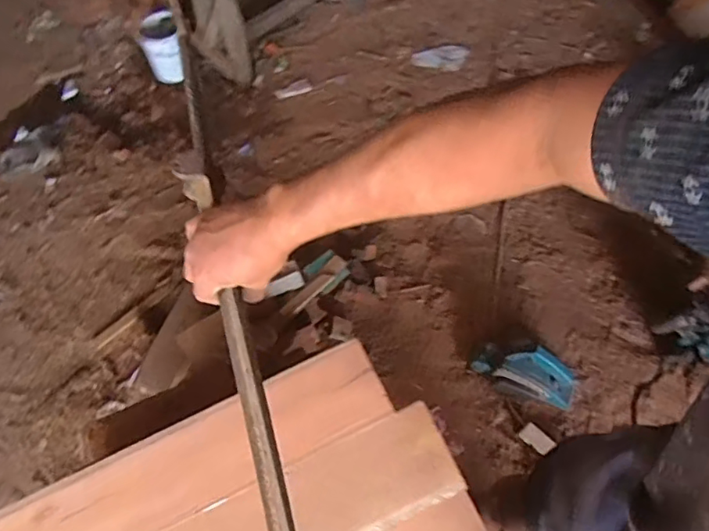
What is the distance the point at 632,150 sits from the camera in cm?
30.7

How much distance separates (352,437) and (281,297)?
3.218 feet

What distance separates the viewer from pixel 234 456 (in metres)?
0.734

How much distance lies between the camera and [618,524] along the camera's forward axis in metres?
0.513

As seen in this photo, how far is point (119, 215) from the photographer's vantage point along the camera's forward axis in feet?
6.752

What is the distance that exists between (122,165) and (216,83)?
19.86 inches

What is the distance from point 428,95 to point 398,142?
1878mm

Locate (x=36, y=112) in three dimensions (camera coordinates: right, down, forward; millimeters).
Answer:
(-1304, -626, 2294)

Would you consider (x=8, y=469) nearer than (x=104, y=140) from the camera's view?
Yes

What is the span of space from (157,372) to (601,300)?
1307mm

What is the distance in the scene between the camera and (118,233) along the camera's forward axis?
6.568 ft

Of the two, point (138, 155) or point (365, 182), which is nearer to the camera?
point (365, 182)

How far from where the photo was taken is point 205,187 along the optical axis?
591mm

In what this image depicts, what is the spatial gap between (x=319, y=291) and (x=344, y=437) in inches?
38.81

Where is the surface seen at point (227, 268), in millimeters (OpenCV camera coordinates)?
(-115, 3, 510)

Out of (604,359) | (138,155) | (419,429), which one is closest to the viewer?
(419,429)

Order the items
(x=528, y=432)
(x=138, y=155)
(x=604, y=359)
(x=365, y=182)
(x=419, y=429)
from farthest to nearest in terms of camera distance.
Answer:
(x=138, y=155) > (x=604, y=359) > (x=528, y=432) > (x=419, y=429) > (x=365, y=182)

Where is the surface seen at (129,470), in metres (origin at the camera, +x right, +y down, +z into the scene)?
(-0.279, 0.254, 0.694)

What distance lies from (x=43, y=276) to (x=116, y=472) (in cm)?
156.3

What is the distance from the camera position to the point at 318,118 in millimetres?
2187

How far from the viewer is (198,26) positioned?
213.6 cm

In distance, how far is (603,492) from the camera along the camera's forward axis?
57.3 cm
